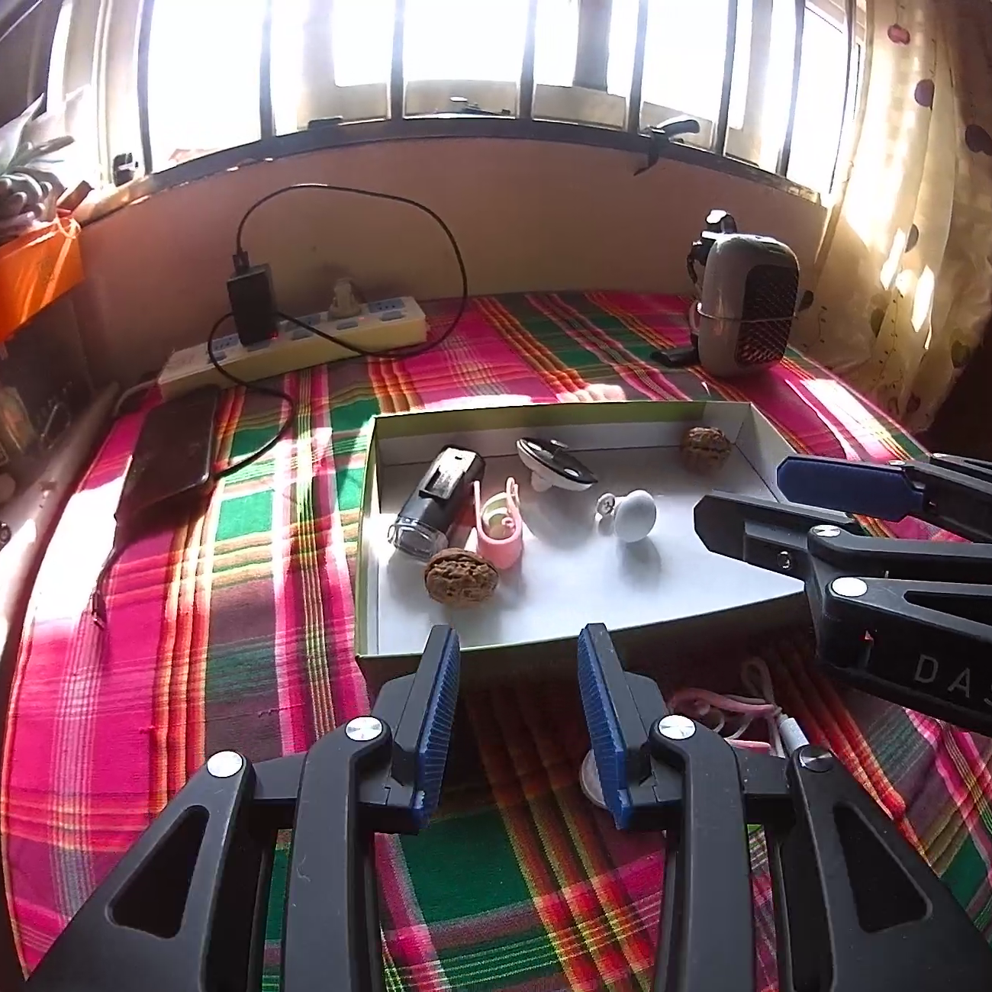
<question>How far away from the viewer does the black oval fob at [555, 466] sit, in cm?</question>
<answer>Its depth is about 24.2 cm.</answer>
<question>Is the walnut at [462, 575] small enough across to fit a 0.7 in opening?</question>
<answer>nope</answer>
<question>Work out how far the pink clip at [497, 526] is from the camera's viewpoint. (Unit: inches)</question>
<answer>The camera is 8.8 in from the pink clip at [497, 526].</answer>
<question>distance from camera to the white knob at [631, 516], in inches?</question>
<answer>8.8 in or so.</answer>
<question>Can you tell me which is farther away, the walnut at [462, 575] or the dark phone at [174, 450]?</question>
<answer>The dark phone, I'd say.</answer>
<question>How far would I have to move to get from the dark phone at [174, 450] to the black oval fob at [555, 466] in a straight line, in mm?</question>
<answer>About 261 mm.</answer>
